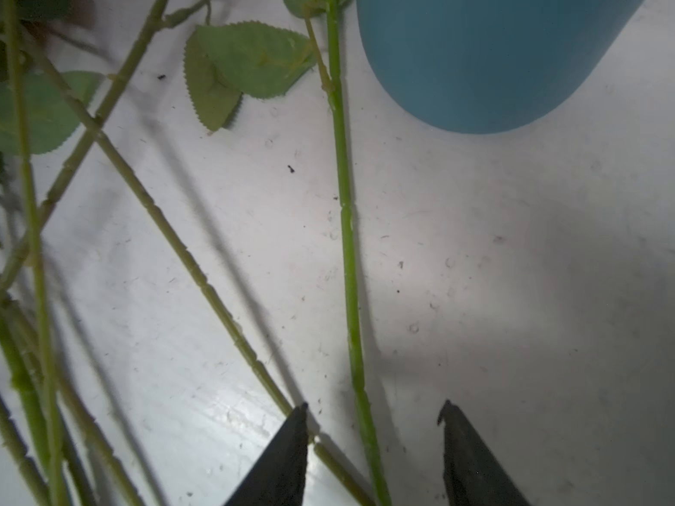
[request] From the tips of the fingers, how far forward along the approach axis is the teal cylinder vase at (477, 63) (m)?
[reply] Roughly 0.041 meters ahead of the tips.
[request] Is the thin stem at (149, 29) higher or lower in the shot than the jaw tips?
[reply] In the shot, the thin stem at (149, 29) appears higher than the jaw tips.
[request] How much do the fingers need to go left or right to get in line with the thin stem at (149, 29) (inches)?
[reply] 4.5 inches left or so.
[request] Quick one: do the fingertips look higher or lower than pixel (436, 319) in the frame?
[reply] The fingertips are lower in the frame.
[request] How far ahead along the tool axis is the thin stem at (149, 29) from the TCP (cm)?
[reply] About 11.9 centimeters, forward only.
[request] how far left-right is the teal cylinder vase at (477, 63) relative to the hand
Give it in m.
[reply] Maybe 0.032 meters right.
